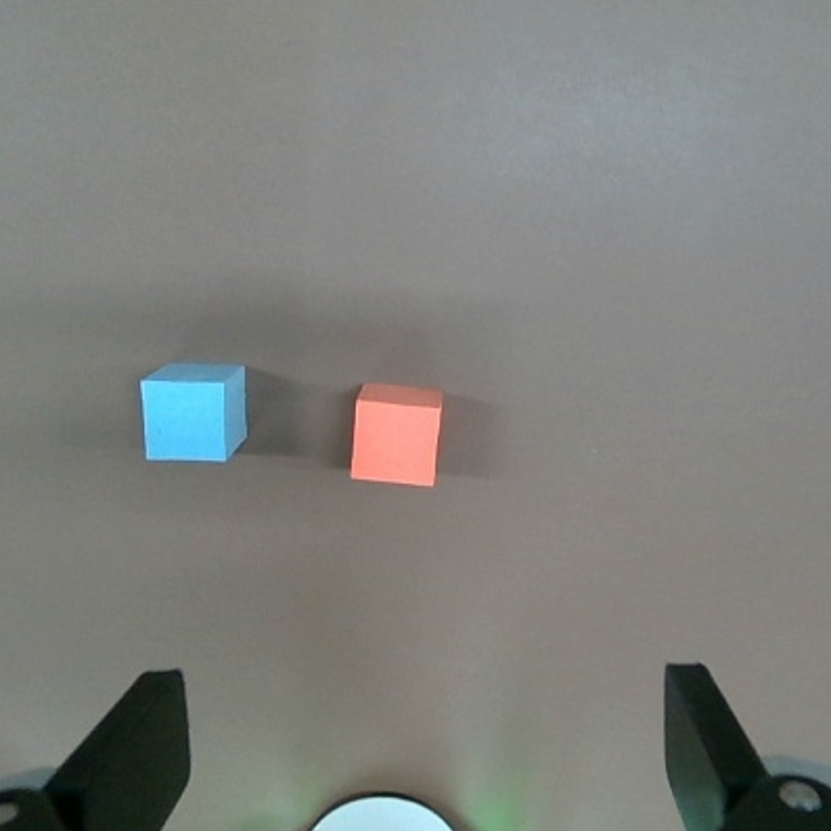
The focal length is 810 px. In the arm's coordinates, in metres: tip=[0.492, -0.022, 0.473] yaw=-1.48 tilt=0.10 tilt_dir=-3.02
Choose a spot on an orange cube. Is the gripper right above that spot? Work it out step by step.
Orange cube: pixel (398, 419)
Going straight down, the gripper lands at: (457, 331)
Gap right in the picture ≈ -0.043 m
Gap up in the picture ≈ -0.054 m
Picture right, in the arm's axes = (cos(yaw), sin(yaw)) = (cos(-1.48), sin(-1.48)) = (0.091, -0.996)
Picture up, in the arm's axes = (-sin(yaw), cos(yaw)) = (0.996, 0.091)
Move = gap right · picture right + gap up · picture up = -0.043 · (0.091, -0.996) + (-0.054) · (0.996, 0.091) = (-0.058, 0.038) m
Goal = tip + move = (0.492, -0.022) + (-0.058, 0.038) = (0.434, 0.016) m
Distance to move = √((-0.058)² + 0.038²) = 0.069 m
Lined up (within 0.02 m)? 0.069 ≥ 0.02, so no
